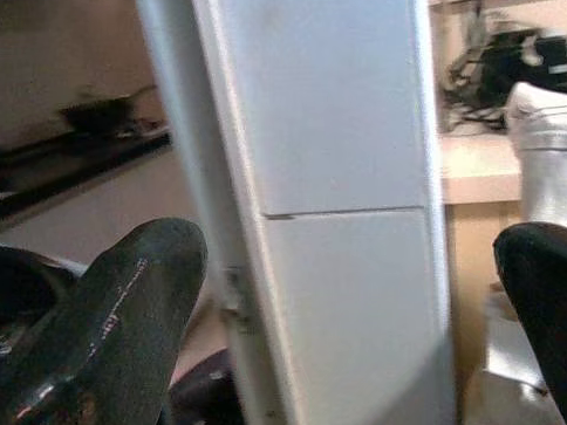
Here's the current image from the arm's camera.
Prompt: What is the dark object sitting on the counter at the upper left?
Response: A pan

Prompt: Compare the white cabinet panel at pixel (313, 90) with the spot at (530, 278): which one is closer to the camera?
Response: the spot at (530, 278)

Prompt: depth of the spot at (431, 326)
Response: around 34.5 centimeters

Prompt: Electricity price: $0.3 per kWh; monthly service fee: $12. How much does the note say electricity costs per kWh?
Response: Electricity costs $0.3 per kWh.

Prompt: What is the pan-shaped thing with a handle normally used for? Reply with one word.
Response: Cooking

Prompt: Tell me the distance from the viewpoint to the spot at (504, 393).
Response: around 28.5 centimeters

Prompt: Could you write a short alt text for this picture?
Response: A tall white panel stands between dark gripper fingers, with a pan on a dark counter in the background.

Prompt: 24 centimeters — is the spot at (196, 123) closer than that to the camera? (Y/N)
Response: N

